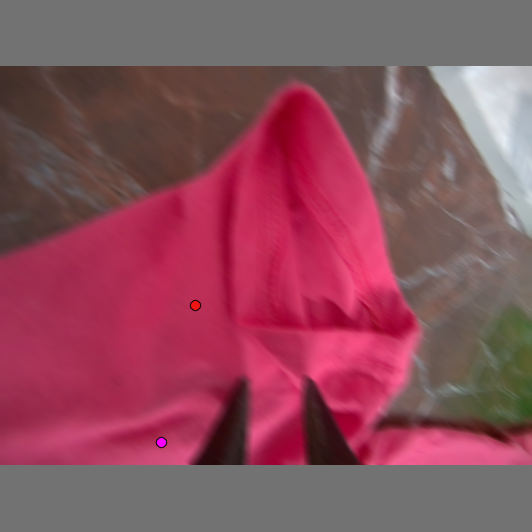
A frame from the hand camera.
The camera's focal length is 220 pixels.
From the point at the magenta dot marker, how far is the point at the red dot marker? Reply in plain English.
5.2 cm or so.

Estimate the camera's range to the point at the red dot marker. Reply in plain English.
8.5 cm.

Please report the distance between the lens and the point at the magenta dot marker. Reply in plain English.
Around 8.8 cm.

